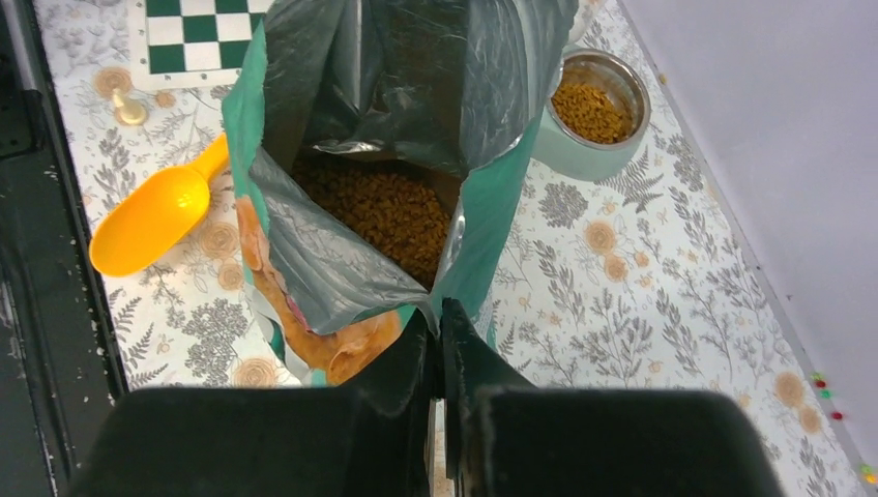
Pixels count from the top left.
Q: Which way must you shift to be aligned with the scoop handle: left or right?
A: left
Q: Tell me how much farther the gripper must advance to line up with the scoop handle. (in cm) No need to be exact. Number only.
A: 27
